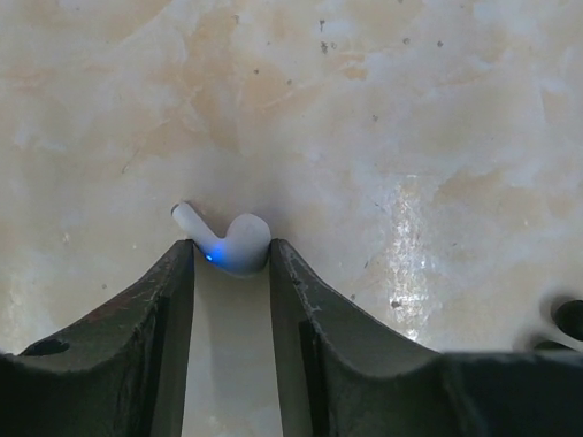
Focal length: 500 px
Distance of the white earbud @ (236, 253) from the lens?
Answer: ~0.148 m
